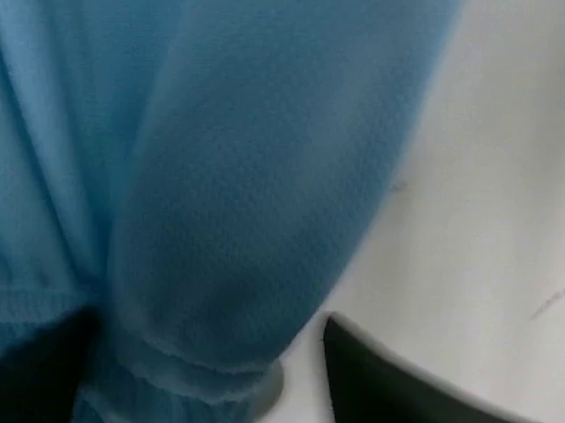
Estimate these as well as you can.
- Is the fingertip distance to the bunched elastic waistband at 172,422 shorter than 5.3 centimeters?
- Yes
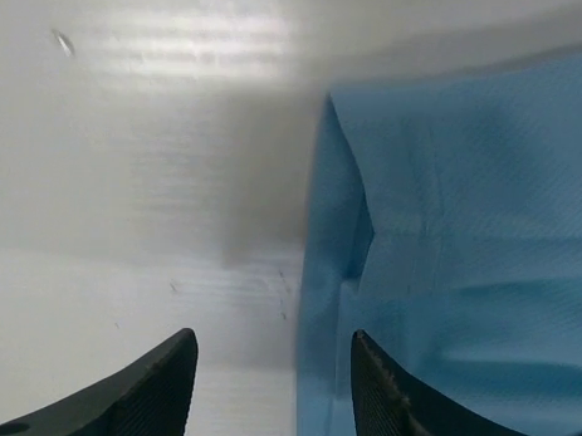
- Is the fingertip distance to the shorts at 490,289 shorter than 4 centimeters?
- No
